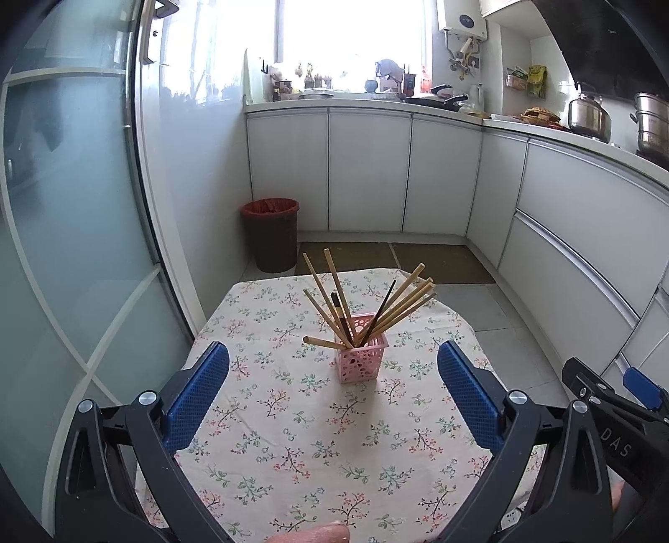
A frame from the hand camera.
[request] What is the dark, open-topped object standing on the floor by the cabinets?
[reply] A waste bin
[request] Quick sanity check: the red bin at (272, 234) more than 60 inches out from the camera? (Y/N)
[reply] N
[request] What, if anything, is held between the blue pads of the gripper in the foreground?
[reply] Nothing
[request] How far from the floral tablecloth at (318, 451) is the chopsticks at (402, 303)? Report lengths in inches. Roughly is fine.
[reply] They're about 10 inches apart.
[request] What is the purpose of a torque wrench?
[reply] A torque wrench is used to tighten a fastener to a specified torque.
[request] The pink holder at (362, 349) from pixel (199, 378), distance? Report lengths in inches. Roughly is fine.
[reply] approx 12 inches
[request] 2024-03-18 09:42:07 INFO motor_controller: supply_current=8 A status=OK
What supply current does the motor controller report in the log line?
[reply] The motor controller reports a supply current of 8 A.
[request] Can you estimate how far pixel (361, 357) is from the red bin at (272, 234)? Report lengths in inches. Roughly is fine.
[reply] They're about 32 inches apart.
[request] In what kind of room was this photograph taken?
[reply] The photograph was taken in a kitchen with pale cabinets along the walls.
